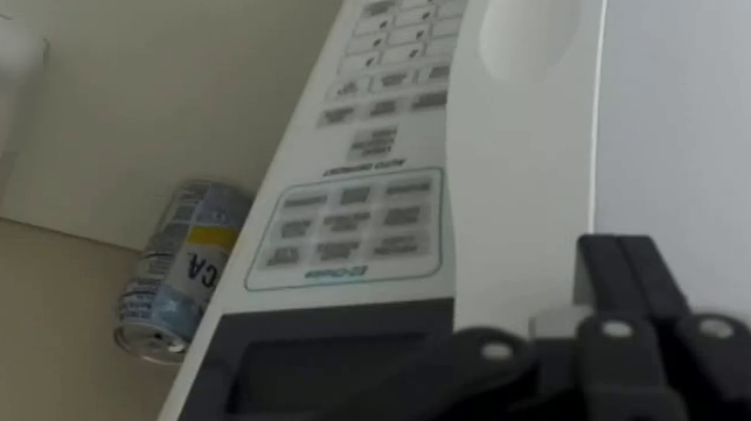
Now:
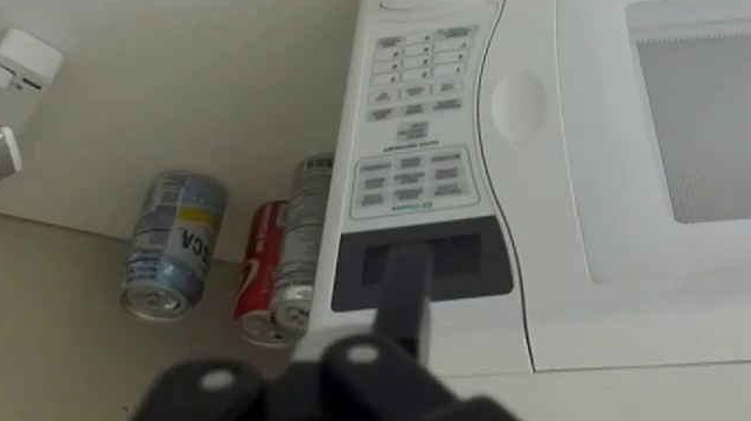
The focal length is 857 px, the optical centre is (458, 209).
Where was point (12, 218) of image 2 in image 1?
[42, 230]
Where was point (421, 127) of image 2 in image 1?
[385, 137]
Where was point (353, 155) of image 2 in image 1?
[280, 181]
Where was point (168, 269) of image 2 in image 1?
[168, 305]
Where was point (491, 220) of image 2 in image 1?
[445, 308]
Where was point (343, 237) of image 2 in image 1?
[223, 321]
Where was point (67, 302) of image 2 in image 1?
[84, 332]
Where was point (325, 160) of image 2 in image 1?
hidden
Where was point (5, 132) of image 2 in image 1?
out of view
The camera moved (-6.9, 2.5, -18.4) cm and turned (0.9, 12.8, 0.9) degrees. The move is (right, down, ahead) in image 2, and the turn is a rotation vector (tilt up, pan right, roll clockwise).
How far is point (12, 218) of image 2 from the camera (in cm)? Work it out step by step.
Same point in image 1: (42, 230)
Lens distortion: small
Without the rotation = (42, 230) rotated by (-0.9, -12.8, -0.9) degrees = (-228, 257)
Shift in x = -228 − 12 = -240 px
Pixels from centre = -228 − 458 = -686 px
Depth = (focal length × move right − pixels from centre × move ahead) ÷ shift = (857 × (-6.9) − (-686) × (-18.4)) ÷ (-240) = (-5913.3 − 12622.4) ÷ (-240) = -18535.7 ÷ (-240) = 77.2 cm
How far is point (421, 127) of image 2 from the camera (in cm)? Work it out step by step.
Same point in image 1: (385, 137)
Lens distortion: small
Without the rotation = (385, 137) rotated by (-0.9, -12.8, -0.9) degrees = (184, 150)
Shift in x = 184 − 421 = -237 px
Pixels from centre = 184 − 458 = -274 px
Depth = (focal length × move right − pixels from centre × move ahead) ÷ shift = (857 × (-6.9) − (-274) × (-18.4)) ÷ (-237) = (-5913.3 − 5041.6) ÷ (-237) = -10954.9 ÷ (-237) = 46.2 cm
